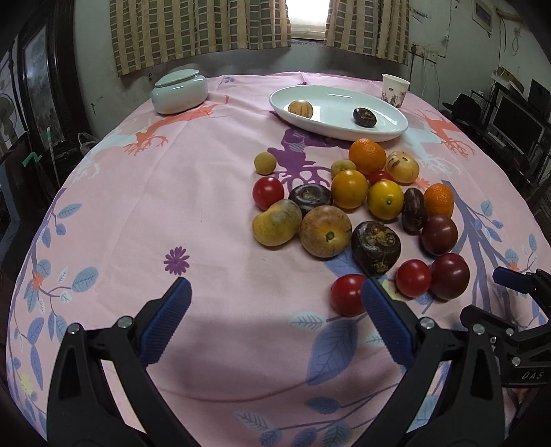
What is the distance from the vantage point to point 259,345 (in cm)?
12.2

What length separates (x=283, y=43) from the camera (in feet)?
2.488

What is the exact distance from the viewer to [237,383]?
0.103m

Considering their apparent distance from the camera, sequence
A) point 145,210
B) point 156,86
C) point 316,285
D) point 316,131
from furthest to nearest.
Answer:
point 156,86 → point 316,131 → point 145,210 → point 316,285

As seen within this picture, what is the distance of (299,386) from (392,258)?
0.114m

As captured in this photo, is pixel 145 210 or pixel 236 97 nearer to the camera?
pixel 145 210

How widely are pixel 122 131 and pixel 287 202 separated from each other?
42.5 cm

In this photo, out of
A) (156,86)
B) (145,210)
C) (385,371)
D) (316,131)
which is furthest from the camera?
(156,86)

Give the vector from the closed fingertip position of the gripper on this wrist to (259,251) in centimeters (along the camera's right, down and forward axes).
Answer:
(-1.3, -0.7, 4.4)

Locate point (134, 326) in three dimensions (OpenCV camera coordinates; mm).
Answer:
(-55, 43, 61)

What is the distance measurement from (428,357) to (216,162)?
273mm

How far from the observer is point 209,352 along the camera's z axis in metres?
0.117

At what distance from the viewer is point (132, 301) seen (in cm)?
13.7

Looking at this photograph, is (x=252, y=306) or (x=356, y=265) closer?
(x=252, y=306)

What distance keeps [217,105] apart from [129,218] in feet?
1.016

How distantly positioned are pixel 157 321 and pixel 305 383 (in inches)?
3.83

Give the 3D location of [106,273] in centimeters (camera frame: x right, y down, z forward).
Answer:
(-16.2, 5.3, 15.0)

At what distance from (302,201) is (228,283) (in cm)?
9.5

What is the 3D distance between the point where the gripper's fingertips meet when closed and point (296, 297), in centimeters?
3.2

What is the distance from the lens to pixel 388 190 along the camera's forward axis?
0.571 feet

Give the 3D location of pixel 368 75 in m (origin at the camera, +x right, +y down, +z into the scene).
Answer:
(0.521, -0.799, 0.907)

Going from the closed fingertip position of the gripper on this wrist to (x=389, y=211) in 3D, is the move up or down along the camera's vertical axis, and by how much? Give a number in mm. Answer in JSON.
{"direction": "up", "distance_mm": 41}

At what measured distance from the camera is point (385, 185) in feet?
0.584

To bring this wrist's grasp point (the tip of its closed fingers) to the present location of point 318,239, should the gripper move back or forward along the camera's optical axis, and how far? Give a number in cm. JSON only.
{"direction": "forward", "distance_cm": 2.4}

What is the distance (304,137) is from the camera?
290mm

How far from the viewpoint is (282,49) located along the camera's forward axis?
32.23 inches

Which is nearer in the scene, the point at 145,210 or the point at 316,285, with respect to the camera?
the point at 316,285
